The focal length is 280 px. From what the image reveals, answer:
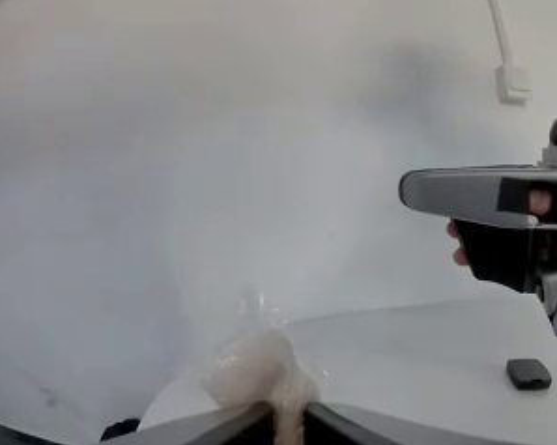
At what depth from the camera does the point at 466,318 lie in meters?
0.582

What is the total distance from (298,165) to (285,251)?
8.41 inches

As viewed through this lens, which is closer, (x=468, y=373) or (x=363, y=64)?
(x=468, y=373)

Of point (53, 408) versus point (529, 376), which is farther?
point (53, 408)

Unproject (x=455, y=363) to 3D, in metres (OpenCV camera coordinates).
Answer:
(0.330, 0.254, 0.428)

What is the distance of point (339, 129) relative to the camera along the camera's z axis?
658 millimetres

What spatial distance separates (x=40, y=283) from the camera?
816 millimetres

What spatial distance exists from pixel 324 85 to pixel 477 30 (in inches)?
17.45

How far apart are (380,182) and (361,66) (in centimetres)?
28.4

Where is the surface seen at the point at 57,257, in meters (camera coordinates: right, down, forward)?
(-0.724, 0.091, 0.792)

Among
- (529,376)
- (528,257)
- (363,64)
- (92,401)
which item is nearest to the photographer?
(528,257)

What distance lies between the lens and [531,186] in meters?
0.127

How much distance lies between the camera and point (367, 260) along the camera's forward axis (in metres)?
0.685

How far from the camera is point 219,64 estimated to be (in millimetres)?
671

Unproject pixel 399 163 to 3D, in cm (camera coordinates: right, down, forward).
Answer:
(28.7, -14.7, 65.0)

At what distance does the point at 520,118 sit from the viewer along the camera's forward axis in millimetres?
594

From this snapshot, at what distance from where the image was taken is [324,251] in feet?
2.278

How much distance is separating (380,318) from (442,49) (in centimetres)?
69.9

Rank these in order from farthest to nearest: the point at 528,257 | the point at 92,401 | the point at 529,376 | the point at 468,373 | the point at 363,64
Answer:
the point at 92,401 → the point at 363,64 → the point at 468,373 → the point at 529,376 → the point at 528,257

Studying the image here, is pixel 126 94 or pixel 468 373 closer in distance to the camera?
pixel 468 373

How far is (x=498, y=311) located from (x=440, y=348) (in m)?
0.261

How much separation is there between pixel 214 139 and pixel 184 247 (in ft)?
0.952

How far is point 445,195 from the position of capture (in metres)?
0.162
